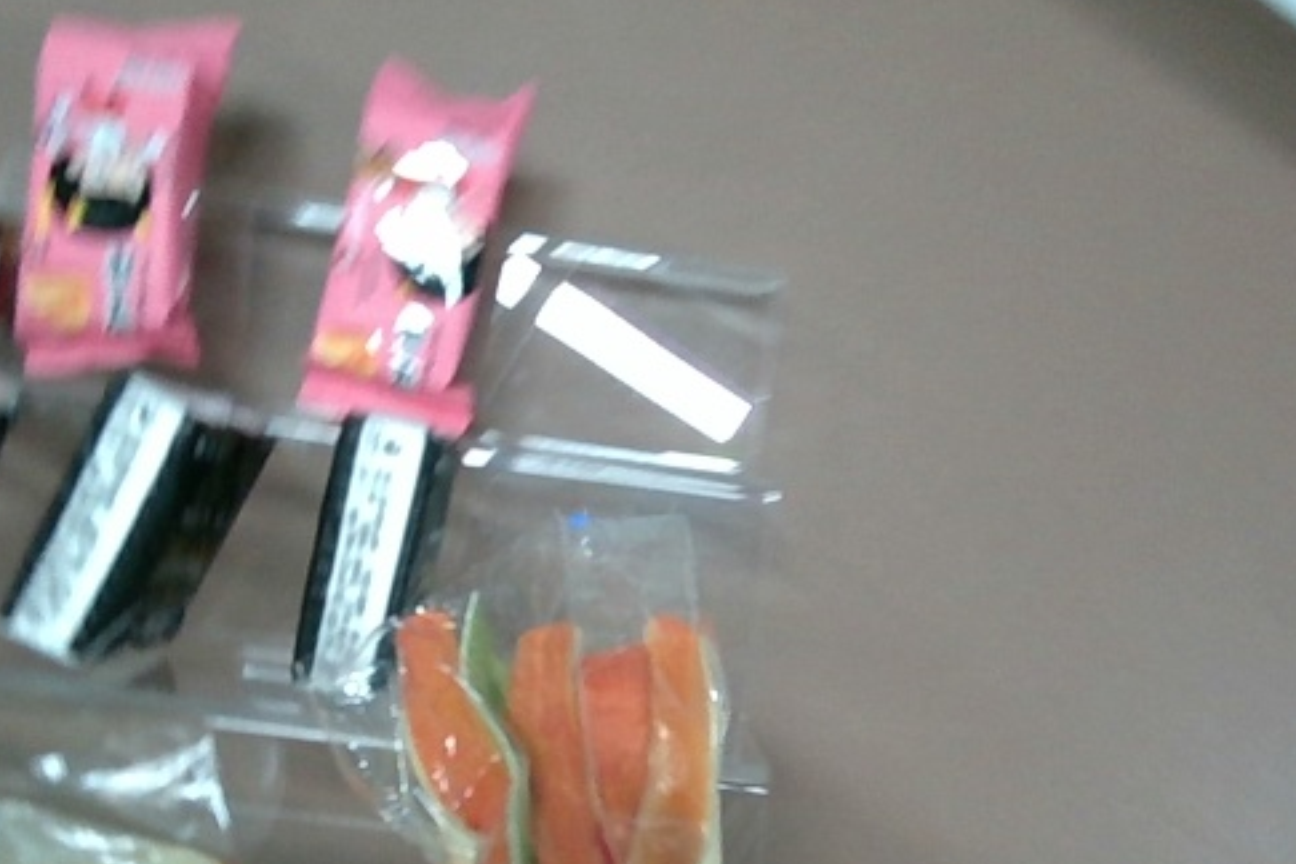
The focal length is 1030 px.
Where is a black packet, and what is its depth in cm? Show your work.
Pixel: (172, 457)
Edge pixels: (62, 490), (210, 564)
Span in the image = sqrt((210 - 62)^2 + (564 - 490)^2) = 165 px
Actual span ≈ 4.5 cm
Depth = focal length * actual span / span in the image = 1030 * 4.5 / 165 = 28.1 cm
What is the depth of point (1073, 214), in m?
0.424
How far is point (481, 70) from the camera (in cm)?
40.4
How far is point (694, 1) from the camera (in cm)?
41.0
